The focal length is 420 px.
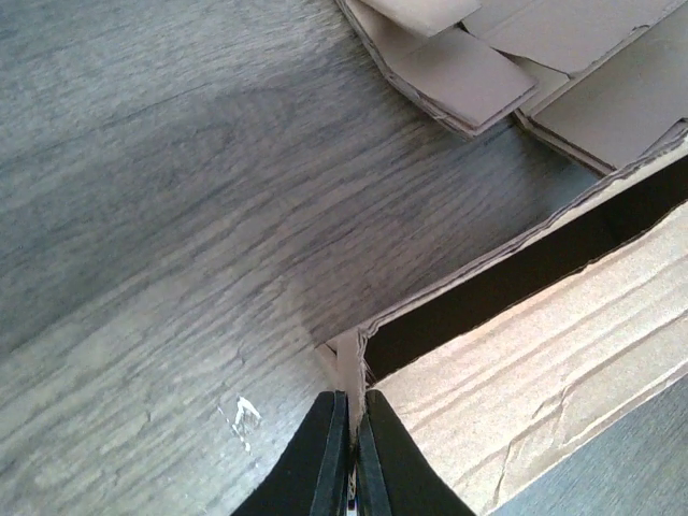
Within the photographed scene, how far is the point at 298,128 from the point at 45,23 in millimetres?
119

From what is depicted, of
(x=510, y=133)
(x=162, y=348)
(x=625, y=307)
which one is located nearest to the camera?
(x=625, y=307)

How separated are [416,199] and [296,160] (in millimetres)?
67

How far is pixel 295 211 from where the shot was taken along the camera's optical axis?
20.7 cm

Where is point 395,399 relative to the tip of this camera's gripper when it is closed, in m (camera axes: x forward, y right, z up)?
(0.020, 0.012, -0.003)

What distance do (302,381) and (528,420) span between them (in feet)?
0.354

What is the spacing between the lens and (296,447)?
0.066 m

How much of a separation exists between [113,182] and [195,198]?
0.035 m

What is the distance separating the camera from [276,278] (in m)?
0.201

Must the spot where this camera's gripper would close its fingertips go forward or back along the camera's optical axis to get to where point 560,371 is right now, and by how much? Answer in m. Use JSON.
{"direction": "forward", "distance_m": 0.031}

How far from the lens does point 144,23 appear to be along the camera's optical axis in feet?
0.646

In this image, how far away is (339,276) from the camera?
0.210 m

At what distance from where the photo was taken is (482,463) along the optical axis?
0.118m

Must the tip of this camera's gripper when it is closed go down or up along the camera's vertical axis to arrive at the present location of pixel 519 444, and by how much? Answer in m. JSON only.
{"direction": "down", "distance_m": 0.018}

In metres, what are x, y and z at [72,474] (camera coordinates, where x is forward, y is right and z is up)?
(0.170, -0.112, -0.087)

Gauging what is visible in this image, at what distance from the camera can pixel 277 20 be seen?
8.49 inches

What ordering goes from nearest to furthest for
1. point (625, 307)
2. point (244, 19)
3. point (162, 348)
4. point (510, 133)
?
point (625, 307)
point (162, 348)
point (244, 19)
point (510, 133)

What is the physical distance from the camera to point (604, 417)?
128 millimetres

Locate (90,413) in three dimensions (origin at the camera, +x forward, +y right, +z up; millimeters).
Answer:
(174, -107, -63)

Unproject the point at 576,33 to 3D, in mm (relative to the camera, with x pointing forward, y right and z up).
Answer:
(227, 125, 124)

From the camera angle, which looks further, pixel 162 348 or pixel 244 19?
pixel 244 19

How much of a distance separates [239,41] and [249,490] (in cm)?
21.4

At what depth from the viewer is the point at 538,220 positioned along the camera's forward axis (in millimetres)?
248

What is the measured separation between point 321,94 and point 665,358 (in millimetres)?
186

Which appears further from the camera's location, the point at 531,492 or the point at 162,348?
the point at 531,492

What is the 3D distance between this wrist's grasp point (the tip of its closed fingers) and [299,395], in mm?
110

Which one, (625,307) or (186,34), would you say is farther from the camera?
(186,34)
